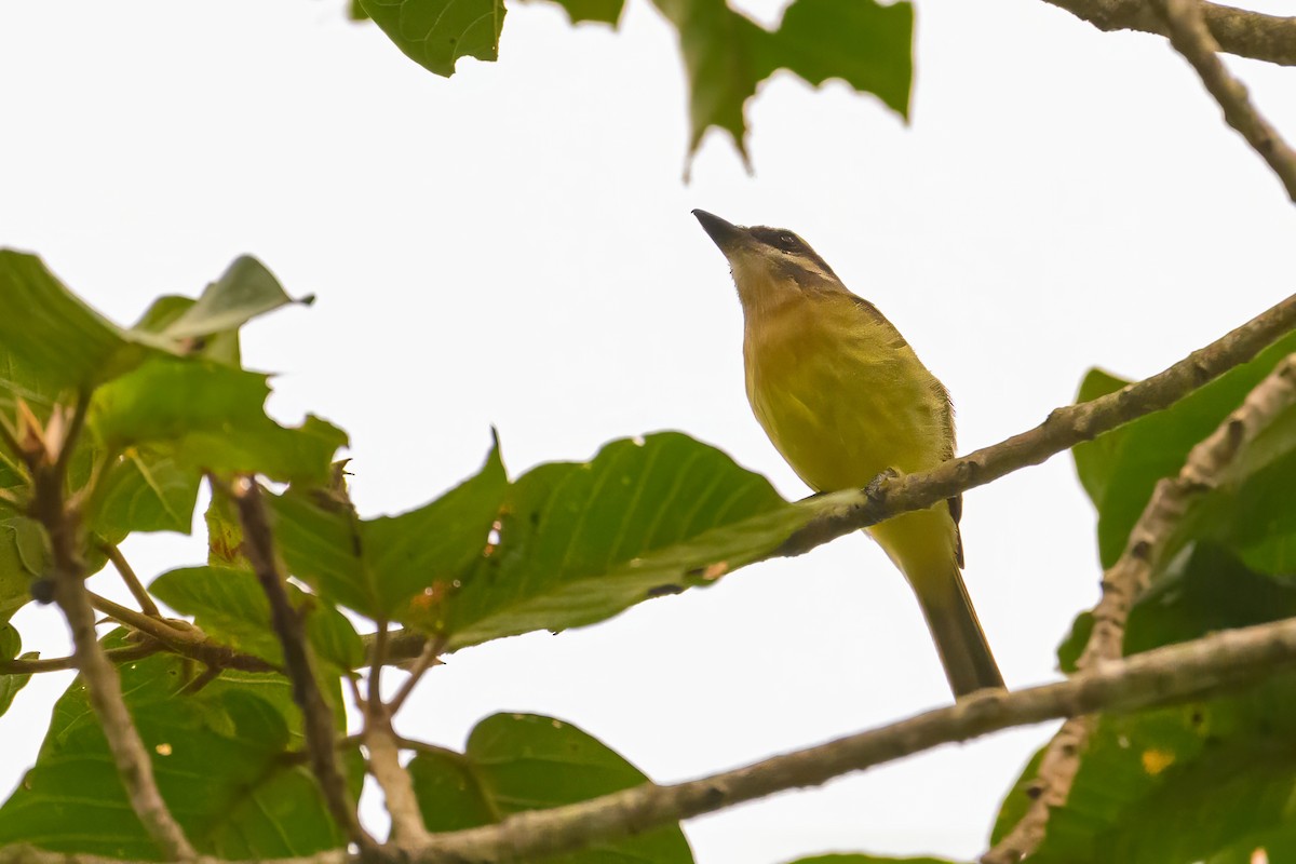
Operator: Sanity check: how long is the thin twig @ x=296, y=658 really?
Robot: Approx. 0.096 meters
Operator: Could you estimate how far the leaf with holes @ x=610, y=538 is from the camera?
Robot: Approx. 0.582 meters
